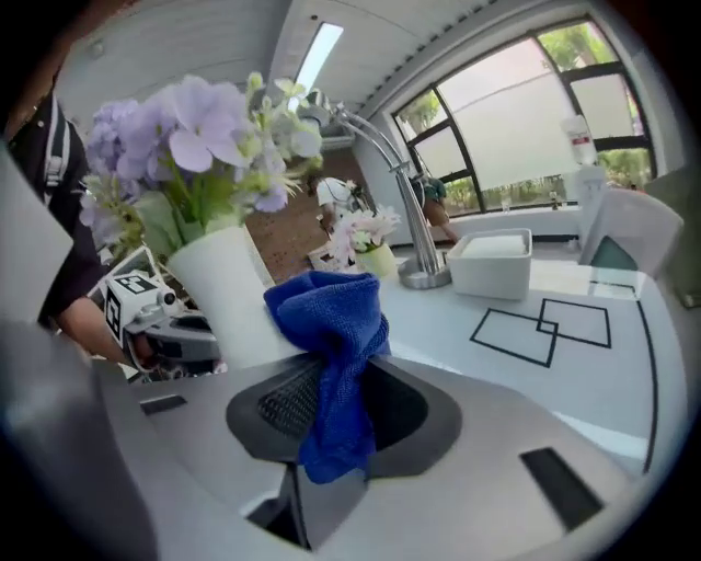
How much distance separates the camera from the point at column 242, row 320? 0.095 m
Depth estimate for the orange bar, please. I can't find the orange bar in this picture.
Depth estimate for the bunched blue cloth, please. 0.089 m
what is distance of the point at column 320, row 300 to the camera 0.091 m
